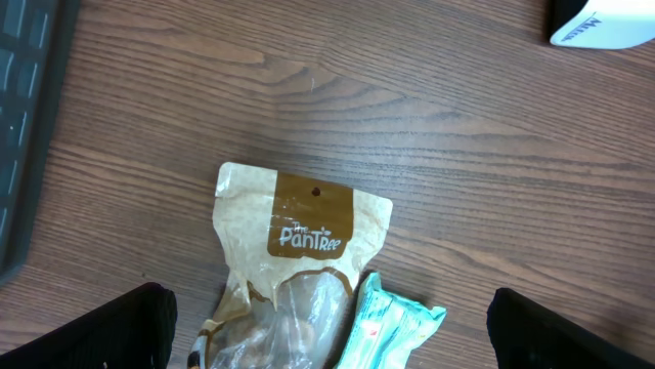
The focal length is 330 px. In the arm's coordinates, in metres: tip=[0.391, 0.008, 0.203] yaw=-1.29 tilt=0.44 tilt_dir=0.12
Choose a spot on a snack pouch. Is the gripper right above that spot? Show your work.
Snack pouch: at (301, 226)
Going straight down, the gripper lands at: (311, 226)
Error right in the image ≈ -0.008 m
Error up in the image ≈ 0.000 m
Image right, in the arm's axes = (cos(yaw), sin(yaw)) = (cos(-1.29), sin(-1.29)) = (0.277, -0.961)
Image up, in the arm's axes = (-sin(yaw), cos(yaw)) = (0.961, 0.277)
Move = error right · image right + error up · image up = -0.008 · (0.277, -0.961) + 0.000 · (0.961, 0.277) = (-0.002, 0.008) m
Target = tip + move = (0.391, 0.008) + (-0.002, 0.008) = (0.389, 0.016) m
Length of the move = √((-0.002)² + 0.008²) = 0.008 m
Lined up (within 0.02 m)? 0.008 < 0.02, so yes
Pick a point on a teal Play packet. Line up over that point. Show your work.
Teal Play packet: at (396, 323)
Going straight down, the gripper lands at: (311, 226)
Error right in the image ≈ 0.071 m
Error up in the image ≈ -0.084 m
Image right, in the arm's axes = (cos(yaw), sin(yaw)) = (cos(-1.29), sin(-1.29)) = (0.277, -0.961)
Image up, in the arm's axes = (-sin(yaw), cos(yaw)) = (0.961, 0.277)
Move = error right · image right + error up · image up = 0.071 · (0.277, -0.961) + (-0.084) · (0.961, 0.277) = (-0.061, -0.091) m
Target = tip + move = (0.391, 0.008) + (-0.061, -0.091) = (0.330, -0.083) m
Length of the move = √((-0.061)² + (-0.091)²) = 0.110 m
Lined up before moving (within 0.02 m)? 0.110 ≥ 0.02, so no
